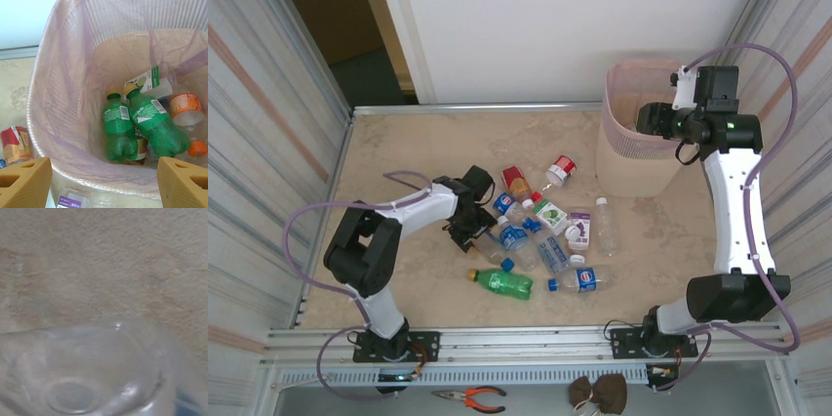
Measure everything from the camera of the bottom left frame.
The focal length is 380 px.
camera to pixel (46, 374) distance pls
Depth: 8.5 centimeters.
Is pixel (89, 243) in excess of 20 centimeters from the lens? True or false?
False
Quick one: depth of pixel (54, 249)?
Pixel (54, 249) sits about 8.2 centimeters away.
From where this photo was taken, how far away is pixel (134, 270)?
It's roughly 8.8 centimeters from the lens.
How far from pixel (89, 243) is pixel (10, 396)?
roughly 3.7 centimeters
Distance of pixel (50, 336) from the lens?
Close to 9.0 centimeters.
